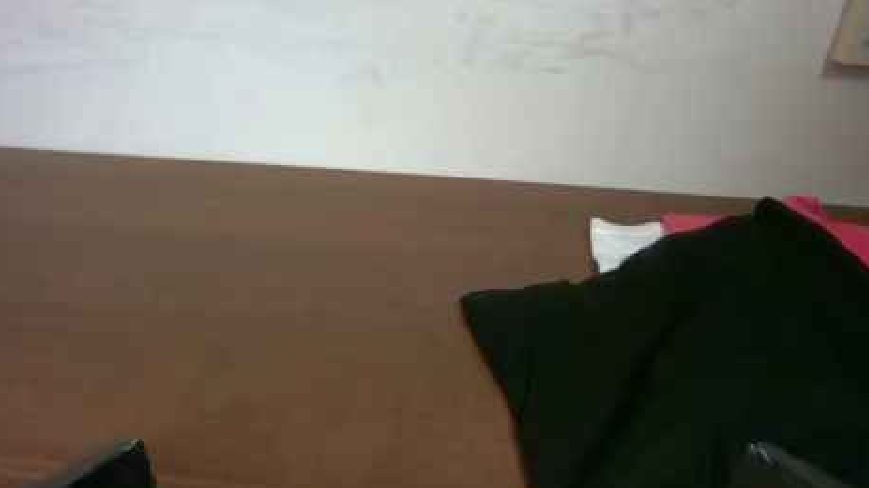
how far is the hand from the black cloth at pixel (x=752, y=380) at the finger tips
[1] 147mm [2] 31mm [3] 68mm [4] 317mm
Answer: [4]
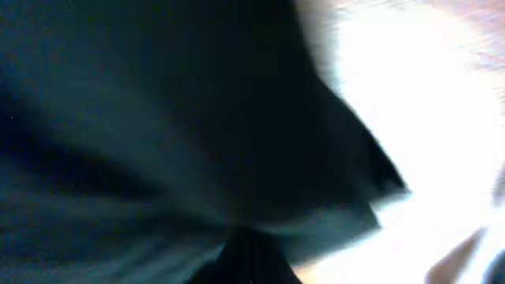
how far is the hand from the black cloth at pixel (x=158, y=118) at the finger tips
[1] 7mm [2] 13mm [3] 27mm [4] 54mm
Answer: [4]
